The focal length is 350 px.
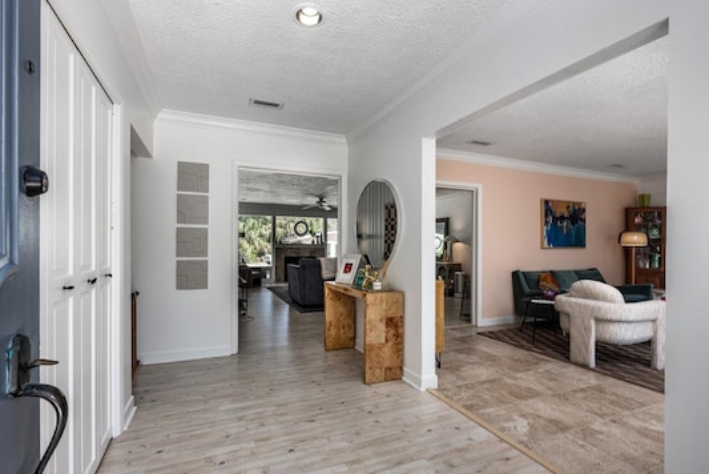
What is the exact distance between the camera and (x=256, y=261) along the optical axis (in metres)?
10.7

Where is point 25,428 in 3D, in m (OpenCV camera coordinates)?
(-0.61, 0.35, 0.60)

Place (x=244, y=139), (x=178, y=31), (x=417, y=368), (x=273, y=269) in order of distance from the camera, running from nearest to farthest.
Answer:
(x=178, y=31) < (x=417, y=368) < (x=244, y=139) < (x=273, y=269)

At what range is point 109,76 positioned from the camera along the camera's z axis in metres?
1.84

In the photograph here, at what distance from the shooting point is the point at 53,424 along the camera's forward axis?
3.99 feet

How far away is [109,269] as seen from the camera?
1.93 m

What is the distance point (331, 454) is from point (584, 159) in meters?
5.25

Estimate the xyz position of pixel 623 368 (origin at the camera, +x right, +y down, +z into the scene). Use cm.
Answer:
(256, 126, 346)

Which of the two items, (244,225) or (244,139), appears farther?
(244,225)

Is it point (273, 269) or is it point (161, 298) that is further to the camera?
point (273, 269)

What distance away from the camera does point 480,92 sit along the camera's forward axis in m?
2.28

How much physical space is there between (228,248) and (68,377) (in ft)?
7.72

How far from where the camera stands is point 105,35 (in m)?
1.76

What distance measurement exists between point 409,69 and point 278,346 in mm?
3109

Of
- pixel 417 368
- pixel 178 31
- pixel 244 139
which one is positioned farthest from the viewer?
pixel 244 139

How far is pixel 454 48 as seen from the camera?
238 centimetres

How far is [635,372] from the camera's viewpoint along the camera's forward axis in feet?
11.0

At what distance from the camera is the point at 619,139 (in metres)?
4.32

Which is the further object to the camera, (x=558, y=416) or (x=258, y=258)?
(x=258, y=258)

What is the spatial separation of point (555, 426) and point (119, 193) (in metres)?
3.12

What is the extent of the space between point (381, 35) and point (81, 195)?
190cm

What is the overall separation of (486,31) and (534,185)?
3982 millimetres

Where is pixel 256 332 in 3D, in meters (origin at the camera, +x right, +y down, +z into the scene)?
(-1.34, 1.29, 4.60)
